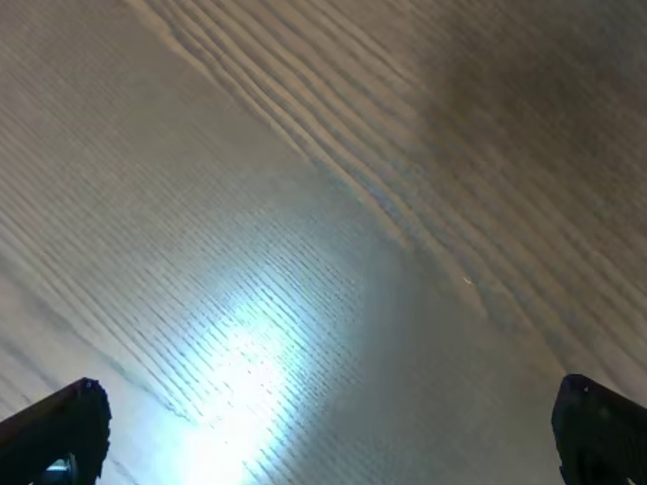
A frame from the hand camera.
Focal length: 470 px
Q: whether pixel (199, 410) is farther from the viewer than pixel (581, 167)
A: Yes
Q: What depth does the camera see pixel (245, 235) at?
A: Maybe 29.6 centimeters.
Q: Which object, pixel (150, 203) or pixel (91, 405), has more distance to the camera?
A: Pixel (150, 203), I'd say.
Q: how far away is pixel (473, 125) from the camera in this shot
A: Approximately 27.2 centimeters.
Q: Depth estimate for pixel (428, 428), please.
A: Looks like 29.3 centimeters.
